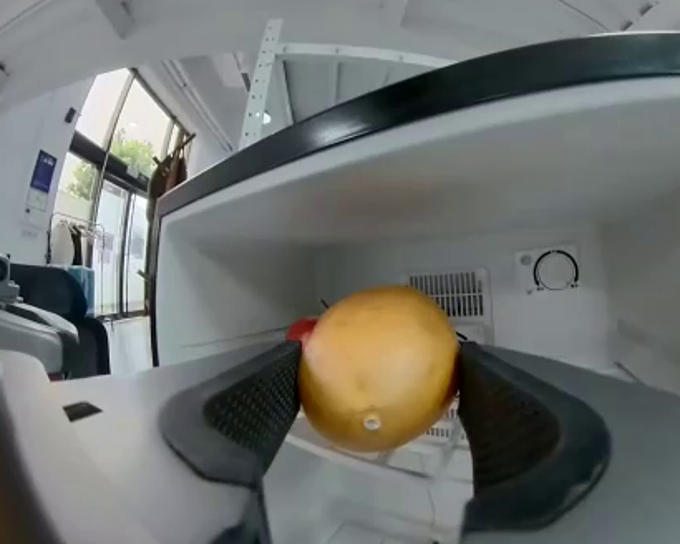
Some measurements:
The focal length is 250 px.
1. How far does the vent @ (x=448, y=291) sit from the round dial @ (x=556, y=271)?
~11.5 cm
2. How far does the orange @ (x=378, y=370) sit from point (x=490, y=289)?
~20.9 cm
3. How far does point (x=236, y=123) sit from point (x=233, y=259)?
~654.1 cm
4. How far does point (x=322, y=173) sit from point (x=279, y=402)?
~8.8 cm
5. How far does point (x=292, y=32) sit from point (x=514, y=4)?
~153.4 cm
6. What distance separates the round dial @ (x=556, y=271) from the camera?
The round dial @ (x=556, y=271) sits about 19.4 cm away.
